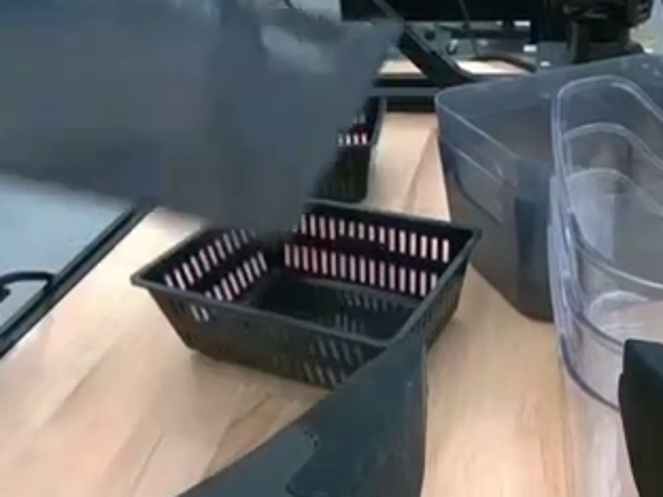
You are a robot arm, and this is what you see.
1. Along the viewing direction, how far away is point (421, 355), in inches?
4.1 in
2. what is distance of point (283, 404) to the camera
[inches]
14.1 in
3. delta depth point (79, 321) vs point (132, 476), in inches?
4.5 in
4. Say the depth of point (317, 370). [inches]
13.6 in
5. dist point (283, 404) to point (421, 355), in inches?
10.4 in
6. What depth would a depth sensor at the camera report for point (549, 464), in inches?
11.8 in
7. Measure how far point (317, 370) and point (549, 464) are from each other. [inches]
4.7 in
